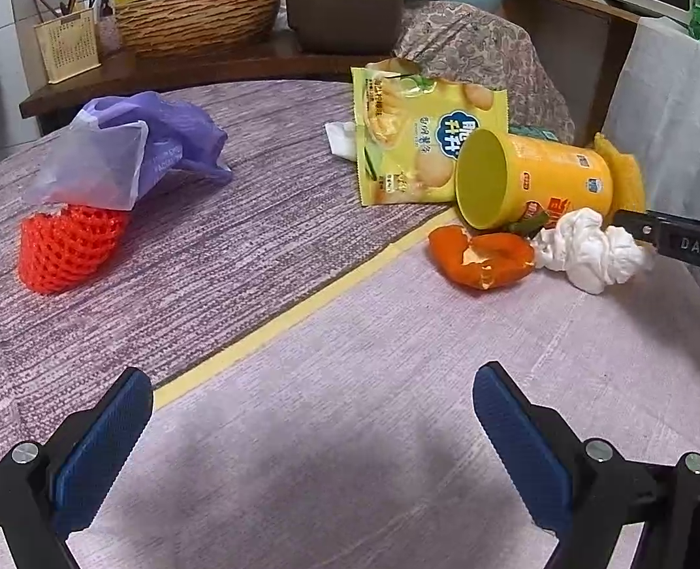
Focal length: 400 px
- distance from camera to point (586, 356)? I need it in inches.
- 8.1 inches
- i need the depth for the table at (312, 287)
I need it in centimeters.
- 23.3 centimeters
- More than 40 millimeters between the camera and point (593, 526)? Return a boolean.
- true
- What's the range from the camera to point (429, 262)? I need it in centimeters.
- 25.4 centimeters
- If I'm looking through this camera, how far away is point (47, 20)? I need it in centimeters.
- 57.2 centimeters
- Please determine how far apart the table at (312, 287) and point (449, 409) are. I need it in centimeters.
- 10.5 centimeters
